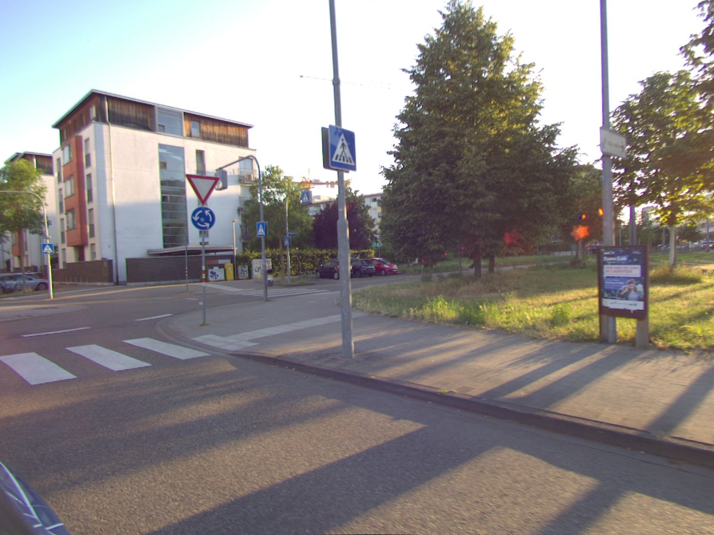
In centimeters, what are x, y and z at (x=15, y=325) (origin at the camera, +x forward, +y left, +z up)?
(1332, 993, -165)

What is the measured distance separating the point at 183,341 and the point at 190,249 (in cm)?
2484

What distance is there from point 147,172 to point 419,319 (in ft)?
116

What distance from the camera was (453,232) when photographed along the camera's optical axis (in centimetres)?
1627

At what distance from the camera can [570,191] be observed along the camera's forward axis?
1488cm

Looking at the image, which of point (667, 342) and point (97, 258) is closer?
point (667, 342)

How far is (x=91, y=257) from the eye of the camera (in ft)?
123

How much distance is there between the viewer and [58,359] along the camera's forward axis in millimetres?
7941

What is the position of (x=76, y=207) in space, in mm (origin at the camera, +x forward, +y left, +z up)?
(37716, 23228, 4799)

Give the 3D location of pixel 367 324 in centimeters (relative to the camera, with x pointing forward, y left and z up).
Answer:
(999, -25, -124)

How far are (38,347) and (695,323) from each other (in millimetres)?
12698

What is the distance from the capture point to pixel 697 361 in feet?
17.7

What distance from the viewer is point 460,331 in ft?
27.9

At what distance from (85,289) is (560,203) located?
32640 millimetres

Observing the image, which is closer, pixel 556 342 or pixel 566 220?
pixel 556 342

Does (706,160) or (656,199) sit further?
(656,199)

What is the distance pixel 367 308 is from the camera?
1243cm

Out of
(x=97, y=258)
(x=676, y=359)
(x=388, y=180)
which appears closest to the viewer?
(x=676, y=359)

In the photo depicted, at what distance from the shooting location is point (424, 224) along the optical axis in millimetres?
15703

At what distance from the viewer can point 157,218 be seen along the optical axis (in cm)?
3866

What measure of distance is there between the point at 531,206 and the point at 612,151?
9.23 m

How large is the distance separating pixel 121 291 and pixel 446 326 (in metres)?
26.9

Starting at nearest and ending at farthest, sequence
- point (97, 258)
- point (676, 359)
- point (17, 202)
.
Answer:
point (676, 359) → point (17, 202) → point (97, 258)
